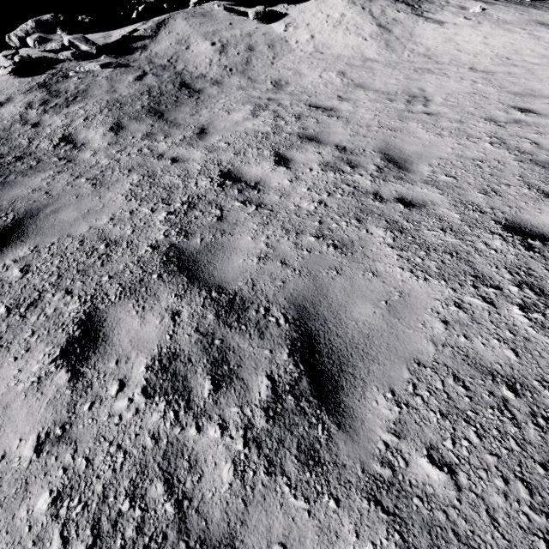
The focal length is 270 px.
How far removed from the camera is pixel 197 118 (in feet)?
22.5

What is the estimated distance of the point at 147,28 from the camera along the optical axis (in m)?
11.4

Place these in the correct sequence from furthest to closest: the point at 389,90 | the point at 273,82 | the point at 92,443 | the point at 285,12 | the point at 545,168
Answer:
the point at 285,12 > the point at 273,82 > the point at 389,90 > the point at 545,168 > the point at 92,443

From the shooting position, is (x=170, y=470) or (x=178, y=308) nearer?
(x=170, y=470)

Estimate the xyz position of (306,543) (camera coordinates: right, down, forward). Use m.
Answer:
(0.17, 1.38, 1.41)

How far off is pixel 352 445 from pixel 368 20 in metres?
16.7

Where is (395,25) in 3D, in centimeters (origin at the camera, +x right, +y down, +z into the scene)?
(535, -1106, 1219)

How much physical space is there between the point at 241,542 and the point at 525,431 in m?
1.86

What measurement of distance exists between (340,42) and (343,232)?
39.1ft

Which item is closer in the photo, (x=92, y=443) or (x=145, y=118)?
(x=92, y=443)

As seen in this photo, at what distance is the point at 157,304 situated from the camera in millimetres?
2609

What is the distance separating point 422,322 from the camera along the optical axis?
242 centimetres

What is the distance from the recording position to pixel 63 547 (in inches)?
55.5

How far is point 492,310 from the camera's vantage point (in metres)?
2.48

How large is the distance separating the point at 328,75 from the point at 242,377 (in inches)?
404

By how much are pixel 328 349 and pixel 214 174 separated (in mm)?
3724

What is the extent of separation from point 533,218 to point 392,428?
3.44m

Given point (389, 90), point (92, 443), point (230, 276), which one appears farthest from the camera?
point (389, 90)

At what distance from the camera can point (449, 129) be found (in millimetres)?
5656

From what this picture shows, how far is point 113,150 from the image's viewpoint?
18.4 ft

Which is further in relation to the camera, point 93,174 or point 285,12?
point 285,12

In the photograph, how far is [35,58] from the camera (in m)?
10.0

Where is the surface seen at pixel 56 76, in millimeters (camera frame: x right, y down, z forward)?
(-6841, -6196, 8602)
